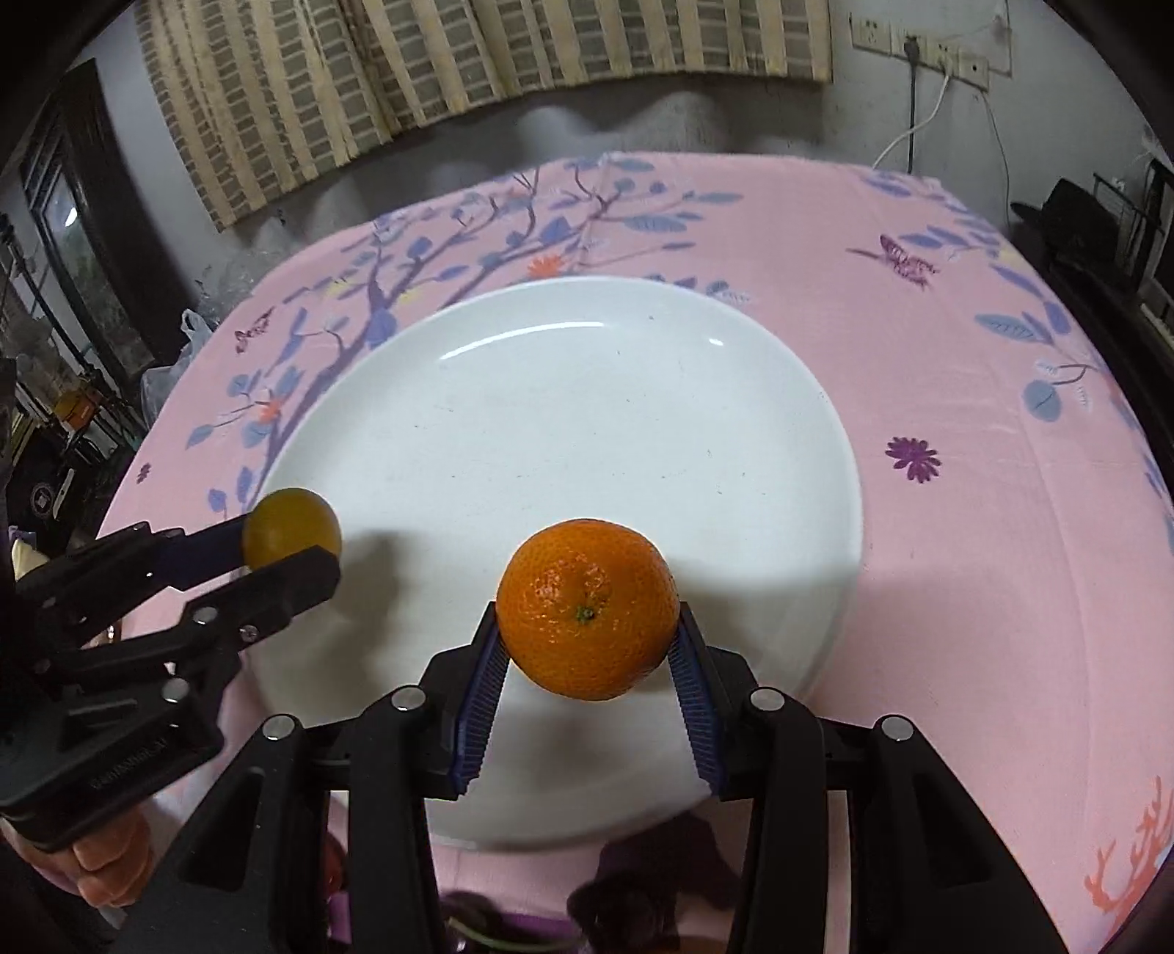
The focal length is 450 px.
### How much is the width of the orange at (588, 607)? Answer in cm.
4.3 centimeters

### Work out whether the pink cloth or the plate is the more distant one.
The plate

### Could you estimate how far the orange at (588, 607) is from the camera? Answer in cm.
9.6 centimeters

